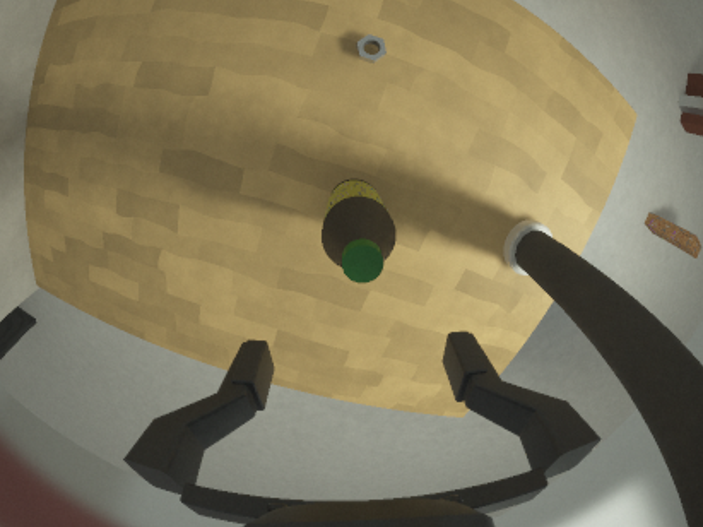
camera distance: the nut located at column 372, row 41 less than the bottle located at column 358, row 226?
no
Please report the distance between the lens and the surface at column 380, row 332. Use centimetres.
47.4
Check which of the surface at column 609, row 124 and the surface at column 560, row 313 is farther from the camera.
surface at column 560, row 313
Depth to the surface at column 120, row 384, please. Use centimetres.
155.4
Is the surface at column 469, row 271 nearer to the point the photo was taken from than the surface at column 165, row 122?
no
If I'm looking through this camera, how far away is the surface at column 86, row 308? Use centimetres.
44.4
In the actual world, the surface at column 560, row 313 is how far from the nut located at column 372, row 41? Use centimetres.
169.5
